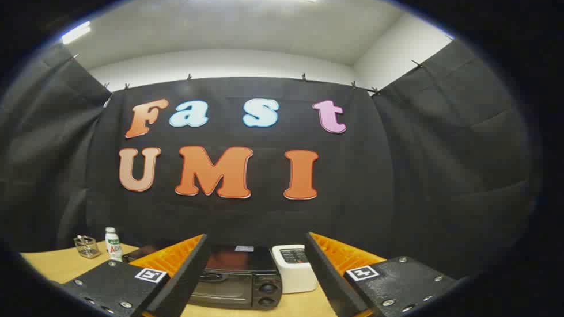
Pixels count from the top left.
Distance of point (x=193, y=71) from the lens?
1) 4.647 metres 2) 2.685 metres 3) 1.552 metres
3
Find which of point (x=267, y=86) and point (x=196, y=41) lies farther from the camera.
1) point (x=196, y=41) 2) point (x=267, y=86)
1
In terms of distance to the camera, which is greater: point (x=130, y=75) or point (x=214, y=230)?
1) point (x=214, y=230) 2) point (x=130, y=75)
2
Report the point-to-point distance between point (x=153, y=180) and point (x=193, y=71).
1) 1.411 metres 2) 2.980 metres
1
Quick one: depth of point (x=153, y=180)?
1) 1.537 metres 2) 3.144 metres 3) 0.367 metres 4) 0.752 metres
4
